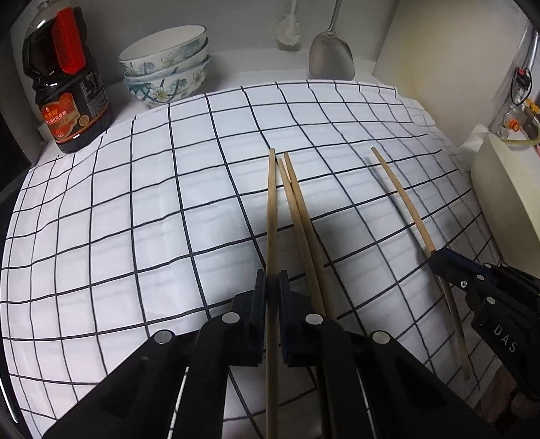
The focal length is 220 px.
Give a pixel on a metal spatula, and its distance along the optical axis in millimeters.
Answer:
[330,56], 259 millimeters

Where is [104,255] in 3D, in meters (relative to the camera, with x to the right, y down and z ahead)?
(-0.134, 0.029, 0.137)

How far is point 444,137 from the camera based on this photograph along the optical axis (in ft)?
0.984

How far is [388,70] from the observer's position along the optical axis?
36.1 cm

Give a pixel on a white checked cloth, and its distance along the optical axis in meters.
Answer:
[130,211], 0.159 meters

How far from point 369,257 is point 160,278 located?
0.522 ft

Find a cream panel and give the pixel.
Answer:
[448, 56]

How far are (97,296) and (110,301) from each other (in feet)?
0.048

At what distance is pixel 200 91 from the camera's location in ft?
0.885

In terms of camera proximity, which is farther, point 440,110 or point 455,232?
point 440,110

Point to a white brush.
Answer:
(289, 31)

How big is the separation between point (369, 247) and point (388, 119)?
0.782 ft

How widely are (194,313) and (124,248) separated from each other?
78mm

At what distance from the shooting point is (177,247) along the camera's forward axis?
148mm

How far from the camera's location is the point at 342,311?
0.136 metres

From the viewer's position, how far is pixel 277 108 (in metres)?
0.238

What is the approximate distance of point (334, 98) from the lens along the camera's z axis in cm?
26.6

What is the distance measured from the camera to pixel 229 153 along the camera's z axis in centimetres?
20.2

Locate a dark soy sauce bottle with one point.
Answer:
(64, 80)

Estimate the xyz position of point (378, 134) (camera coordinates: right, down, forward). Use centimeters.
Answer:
(14.5, -11.4, 25.0)

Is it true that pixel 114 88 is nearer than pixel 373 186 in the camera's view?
No

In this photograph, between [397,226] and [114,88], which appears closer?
[397,226]
